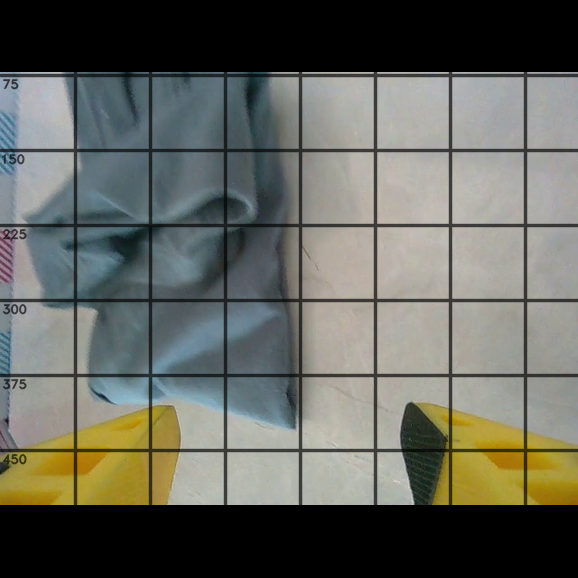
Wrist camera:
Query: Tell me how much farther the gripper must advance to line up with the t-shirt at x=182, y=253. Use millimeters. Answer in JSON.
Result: {"value_mm": 110}
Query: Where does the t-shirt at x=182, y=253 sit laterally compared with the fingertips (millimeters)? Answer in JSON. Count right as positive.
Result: {"right_mm": -57}
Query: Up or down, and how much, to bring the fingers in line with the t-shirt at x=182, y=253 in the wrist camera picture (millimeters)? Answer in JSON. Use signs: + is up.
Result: {"up_mm": 7}
